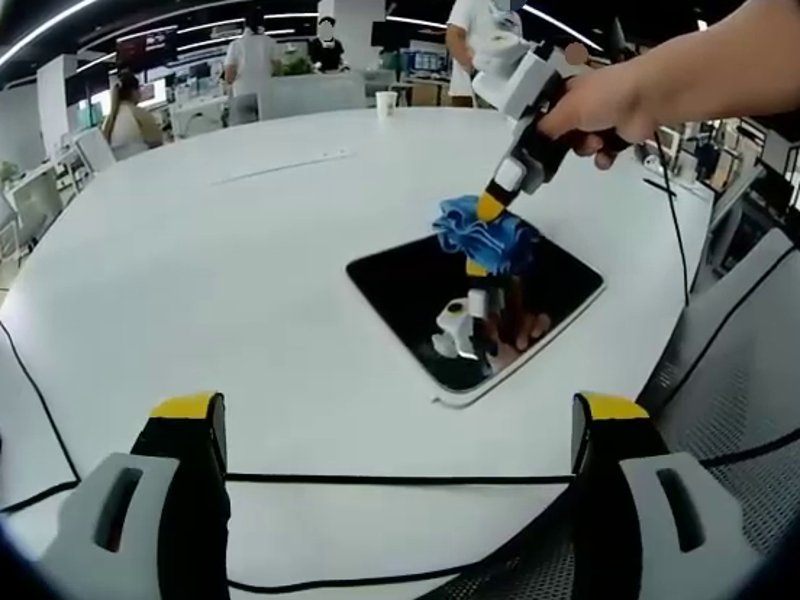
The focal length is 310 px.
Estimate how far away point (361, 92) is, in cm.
119.7
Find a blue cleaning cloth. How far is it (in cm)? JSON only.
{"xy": [500, 244], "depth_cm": 28.6}
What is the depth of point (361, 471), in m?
0.150
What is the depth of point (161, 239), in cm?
35.2
